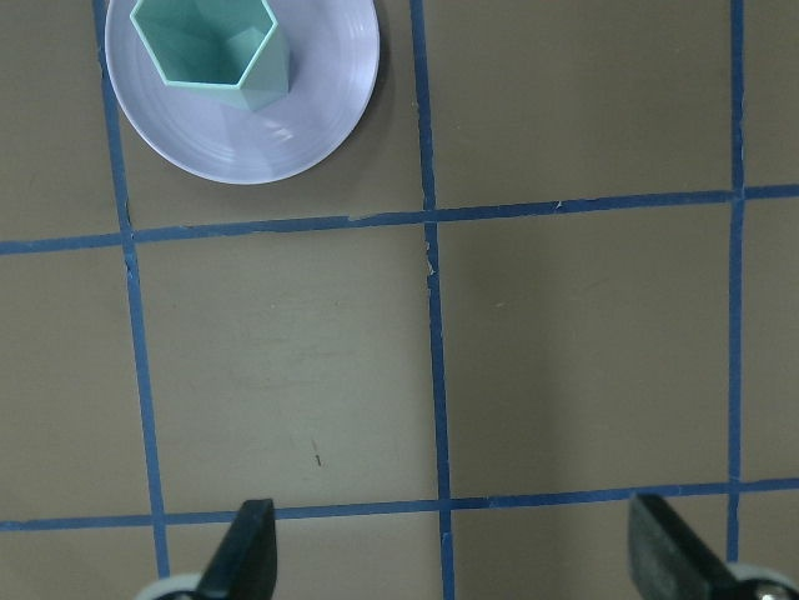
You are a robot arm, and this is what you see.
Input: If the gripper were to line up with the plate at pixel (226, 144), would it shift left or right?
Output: Left
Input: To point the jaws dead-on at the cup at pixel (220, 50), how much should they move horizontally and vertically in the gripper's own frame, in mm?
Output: 154 mm to the left and 216 mm up
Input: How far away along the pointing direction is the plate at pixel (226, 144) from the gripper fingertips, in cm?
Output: 30.3 cm
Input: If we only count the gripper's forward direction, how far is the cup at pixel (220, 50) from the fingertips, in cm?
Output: 30.5 cm
